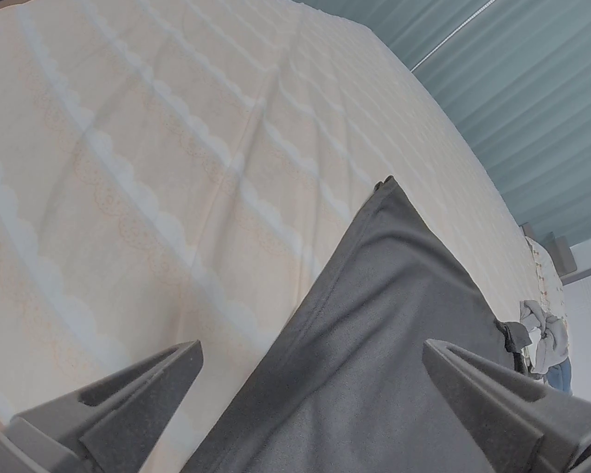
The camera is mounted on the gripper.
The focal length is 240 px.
- d(the spot at pixel [402, 31], the spot at pixel [314, 423]) (centimeters): 163.9
- closer one (the spot at pixel [138, 55], the spot at pixel [133, 348]): spot at pixel [133, 348]
- the spot at pixel [386, 150] to the spot at pixel [294, 293] straight line (centimeters): 29.2
- which farther the spot at pixel [314, 423] vs the spot at pixel [402, 31]: spot at pixel [402, 31]
- estimated 3D distance, the spot at pixel [133, 348] to the spot at pixel [138, 55] (centimeters): 25.5
- more distant: the spot at pixel [486, 79] or the spot at pixel [386, 150]: spot at pixel [486, 79]
